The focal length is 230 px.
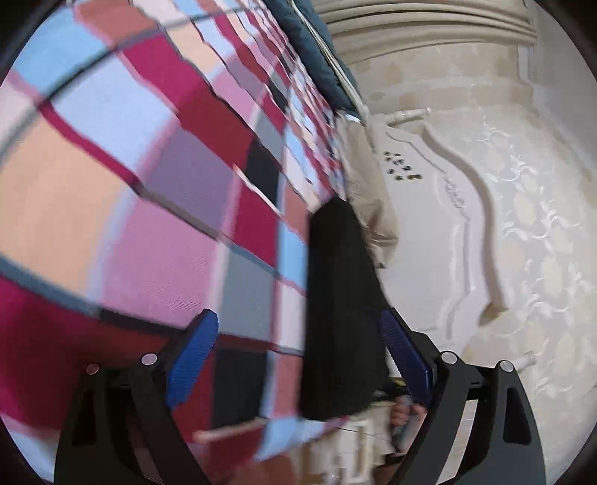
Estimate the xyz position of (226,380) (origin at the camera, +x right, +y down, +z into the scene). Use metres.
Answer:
(-0.044, 0.079, 0.118)

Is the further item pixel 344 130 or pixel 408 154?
pixel 408 154

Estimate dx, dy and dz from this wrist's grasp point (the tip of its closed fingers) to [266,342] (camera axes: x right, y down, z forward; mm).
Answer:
(-25, 36, 33)

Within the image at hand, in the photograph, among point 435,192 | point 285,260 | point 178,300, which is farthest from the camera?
point 435,192

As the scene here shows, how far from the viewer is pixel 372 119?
1.32 meters

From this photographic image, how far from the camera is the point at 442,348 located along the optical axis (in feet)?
2.09

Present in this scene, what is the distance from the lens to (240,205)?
16.9cm

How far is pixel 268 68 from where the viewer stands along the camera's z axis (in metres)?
0.29

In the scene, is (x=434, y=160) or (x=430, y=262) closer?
(x=430, y=262)

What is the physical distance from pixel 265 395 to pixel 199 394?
65 millimetres

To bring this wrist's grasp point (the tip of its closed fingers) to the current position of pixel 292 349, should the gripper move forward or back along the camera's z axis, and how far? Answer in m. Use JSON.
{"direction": "forward", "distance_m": 0.064}

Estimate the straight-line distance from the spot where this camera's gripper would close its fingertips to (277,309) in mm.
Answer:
62

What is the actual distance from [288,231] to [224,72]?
18.8 centimetres

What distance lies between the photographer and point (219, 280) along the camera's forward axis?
0.443 ft

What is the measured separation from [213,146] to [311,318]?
0.18 metres

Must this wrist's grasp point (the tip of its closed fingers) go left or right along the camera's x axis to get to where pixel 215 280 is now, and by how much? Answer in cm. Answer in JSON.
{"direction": "left", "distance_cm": 5.0}

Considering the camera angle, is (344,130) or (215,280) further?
(344,130)

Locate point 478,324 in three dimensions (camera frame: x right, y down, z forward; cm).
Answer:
(64.9, 27.1, 60.5)

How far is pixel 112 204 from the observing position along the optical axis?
0.08 metres

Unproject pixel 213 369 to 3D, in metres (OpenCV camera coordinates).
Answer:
(-0.049, 0.069, 0.112)

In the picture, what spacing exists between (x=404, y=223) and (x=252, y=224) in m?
0.89

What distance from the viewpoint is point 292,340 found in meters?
0.20

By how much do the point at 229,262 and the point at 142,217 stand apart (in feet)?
0.22

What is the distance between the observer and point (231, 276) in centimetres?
14.6

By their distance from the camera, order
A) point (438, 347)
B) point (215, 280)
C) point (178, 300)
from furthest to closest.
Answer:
1. point (438, 347)
2. point (215, 280)
3. point (178, 300)

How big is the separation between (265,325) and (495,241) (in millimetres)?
951

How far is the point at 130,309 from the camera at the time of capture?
7.8 centimetres
